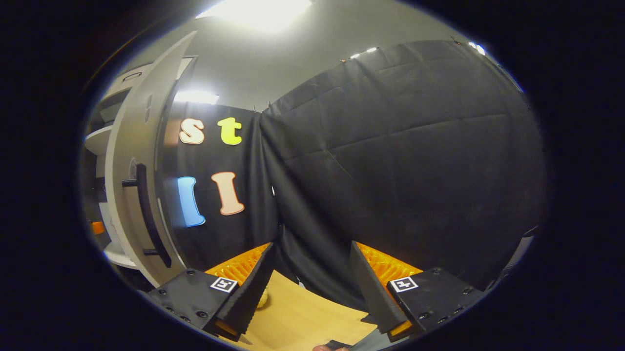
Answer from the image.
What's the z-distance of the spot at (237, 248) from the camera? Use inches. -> Estimated at 32.0 inches.
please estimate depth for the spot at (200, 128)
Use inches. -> The depth is 31.7 inches.
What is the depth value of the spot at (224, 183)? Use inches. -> Close to 35.2 inches.
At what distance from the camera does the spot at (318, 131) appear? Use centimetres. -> It's about 78.0 centimetres away.
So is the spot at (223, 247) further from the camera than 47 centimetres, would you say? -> yes
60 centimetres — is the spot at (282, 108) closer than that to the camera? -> no
